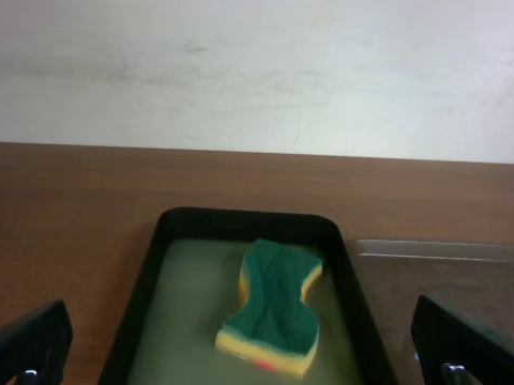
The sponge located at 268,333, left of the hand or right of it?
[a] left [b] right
[b] right
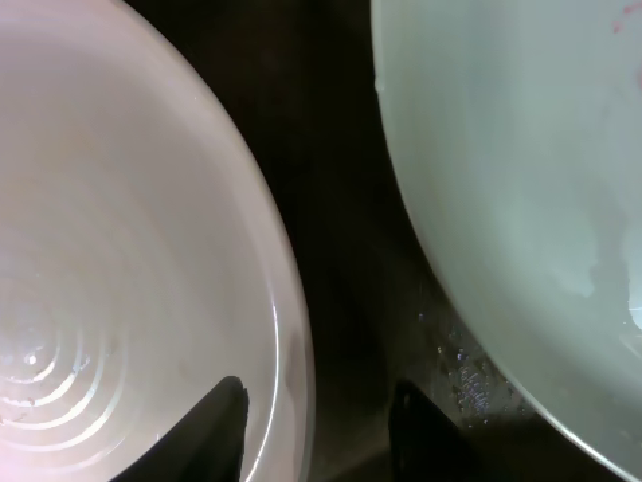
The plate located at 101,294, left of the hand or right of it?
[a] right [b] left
[b] left
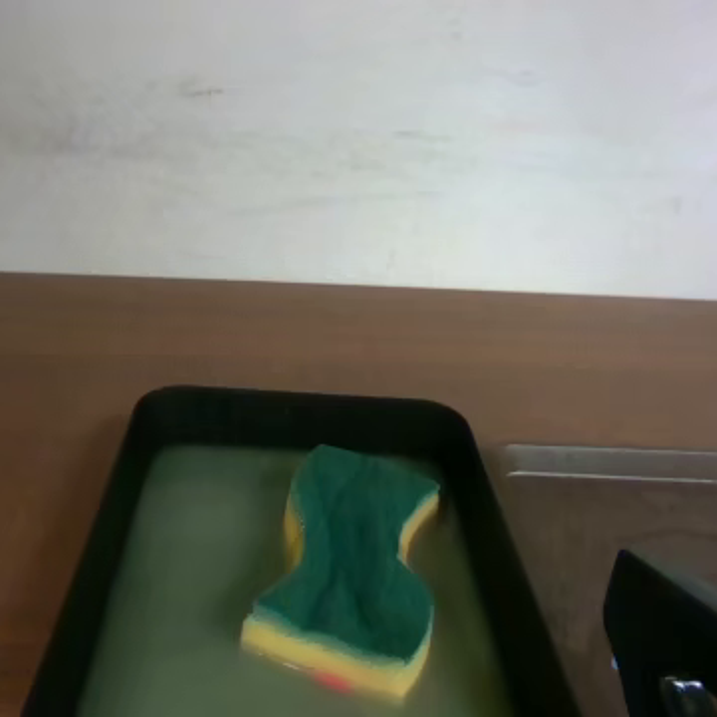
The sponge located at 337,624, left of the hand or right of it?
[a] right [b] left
[a] right
